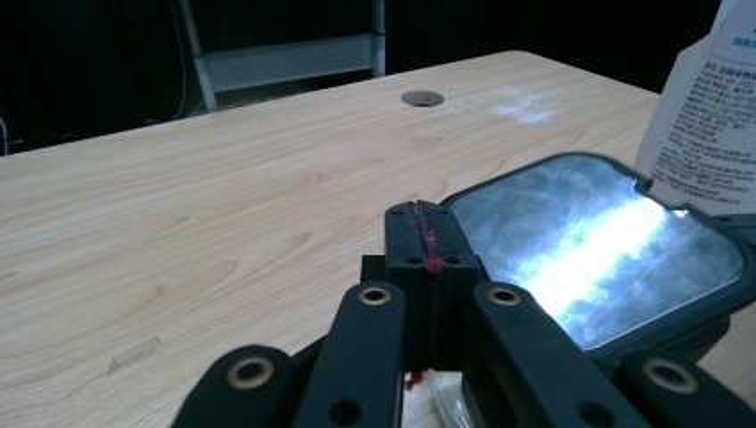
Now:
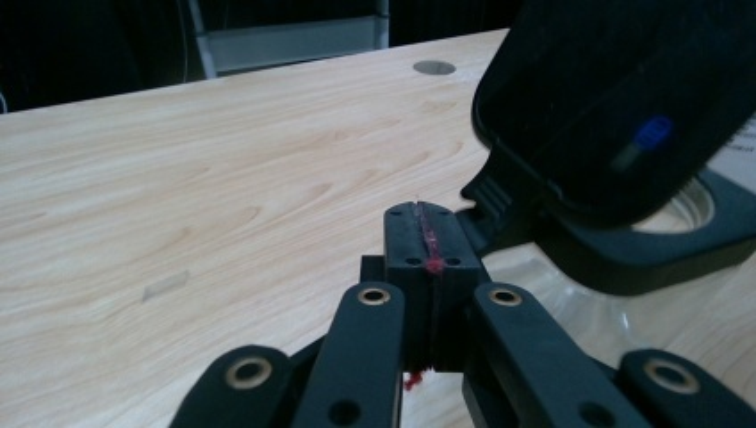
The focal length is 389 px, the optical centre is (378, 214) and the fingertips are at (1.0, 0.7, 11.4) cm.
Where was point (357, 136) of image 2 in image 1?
[341, 177]
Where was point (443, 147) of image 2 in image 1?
[427, 188]
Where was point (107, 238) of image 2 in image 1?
[78, 300]
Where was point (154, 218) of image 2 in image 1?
[128, 276]
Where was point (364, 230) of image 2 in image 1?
[342, 287]
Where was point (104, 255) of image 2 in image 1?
[73, 320]
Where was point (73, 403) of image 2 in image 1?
out of view
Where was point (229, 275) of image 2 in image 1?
[200, 341]
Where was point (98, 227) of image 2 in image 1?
[70, 287]
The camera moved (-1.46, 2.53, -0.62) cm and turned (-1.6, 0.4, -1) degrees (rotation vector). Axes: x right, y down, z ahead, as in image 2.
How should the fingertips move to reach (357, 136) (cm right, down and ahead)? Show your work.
Same point in image 1: (341, 177)
Lens distortion: small
Without the rotation = (341, 177) rotated by (1.6, -0.4, 1) degrees = (339, 165)
Disparity in y = 165 - 136 = 29 px
Pixels from centre = 165 - 214 = -49 px
Depth = (focal length * move down - pixels from centre * move ahead) / disparity = (389 * 2.53 - (-49) * (-0.62)) / 29 = (984.17 - 30.38) / 29 = 953.79 / 29 = 32.9 cm
Right of the camera = (x - centre x) * depth / focal length = (357 - 378) * 32.9 / 389 = -1.8 cm
Down from the camera = (y - centre y) * depth / focal length = (136 - 214) * 32.9 / 389 = -6.6 cm
From the fingertips = (right, down, depth) - fingertips = (-1.8, -6.6, 32.9) - (1.0, 0.7, 11.4) = (-2.8, -7.3, 21.5) cm
Between the fingers? no
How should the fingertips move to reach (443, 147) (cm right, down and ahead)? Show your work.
Same point in image 1: (427, 188)
Lens distortion: small
Without the rotation = (427, 188) rotated by (1.6, -0.4, 1) degrees = (425, 178)
Disparity in y = 178 - 147 = 31 px
Pixels from centre = 178 - 214 = -36 px
Depth = (focal length * move down - pixels from centre * move ahead) / disparity = (389 * 2.53 - (-36) * (-0.62)) / 31 = (984.17 - 22.32) / 31 = 961.85 / 31 = 31.0 cm
Right of the camera = (x - centre x) * depth / focal length = (443 - 378) * 31.0 / 389 = 5.2 cm
Down from the camera = (y - centre y) * depth / focal length = (147 - 214) * 31.0 / 389 = -5.3 cm
From the fingertips = (right, down, depth) - fingertips = (5.2, -5.3, 31.0) - (1.0, 0.7, 11.4) = (4.2, -6.0, 19.6) cm
Between the fingers? no
